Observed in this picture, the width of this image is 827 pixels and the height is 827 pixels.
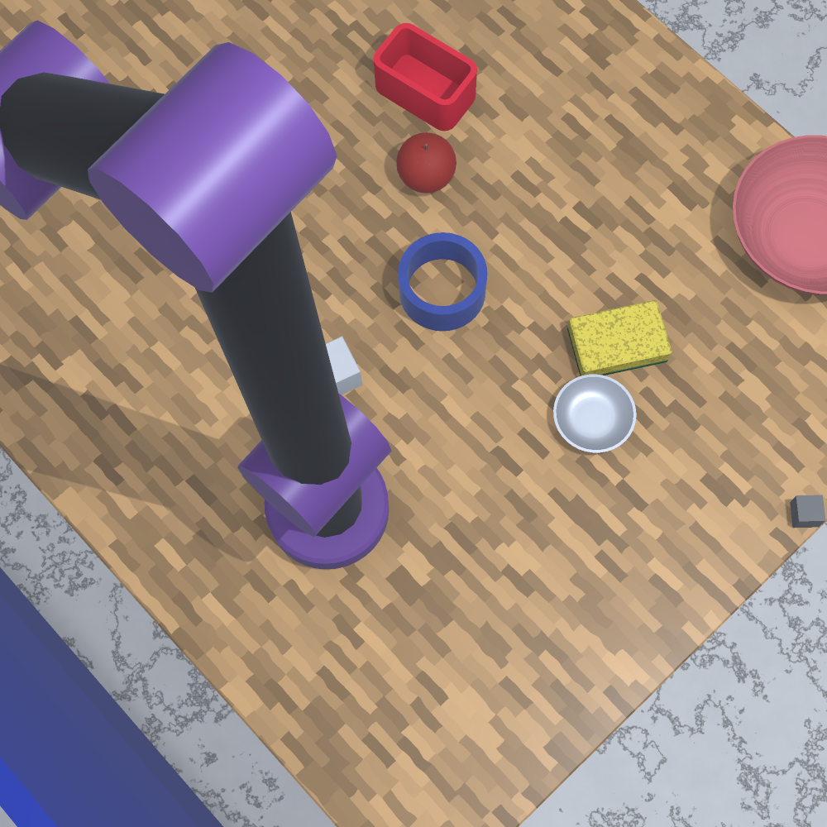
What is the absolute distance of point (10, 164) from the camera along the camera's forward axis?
100.4cm

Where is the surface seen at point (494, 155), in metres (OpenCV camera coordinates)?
(0.092, -0.293, 1.648)

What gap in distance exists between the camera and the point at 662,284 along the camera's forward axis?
1.595 metres

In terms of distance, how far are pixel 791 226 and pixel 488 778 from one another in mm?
688

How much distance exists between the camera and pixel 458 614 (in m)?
1.483

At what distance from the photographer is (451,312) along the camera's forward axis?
153.6cm

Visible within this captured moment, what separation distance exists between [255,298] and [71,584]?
4.634 ft

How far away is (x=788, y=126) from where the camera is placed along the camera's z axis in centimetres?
246.1

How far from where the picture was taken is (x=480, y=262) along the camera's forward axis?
1.553m

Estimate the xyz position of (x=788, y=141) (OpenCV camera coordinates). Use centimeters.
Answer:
(40.8, -29.7, 158.2)

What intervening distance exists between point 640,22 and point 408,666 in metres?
0.797

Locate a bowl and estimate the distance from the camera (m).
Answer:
(595, 413), 1.545 m

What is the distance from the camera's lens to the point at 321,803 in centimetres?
142.6

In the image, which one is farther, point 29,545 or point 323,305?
point 29,545

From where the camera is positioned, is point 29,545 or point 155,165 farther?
point 29,545

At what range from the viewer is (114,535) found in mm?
1513

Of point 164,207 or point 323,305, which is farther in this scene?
point 323,305

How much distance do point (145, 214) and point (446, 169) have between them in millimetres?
825
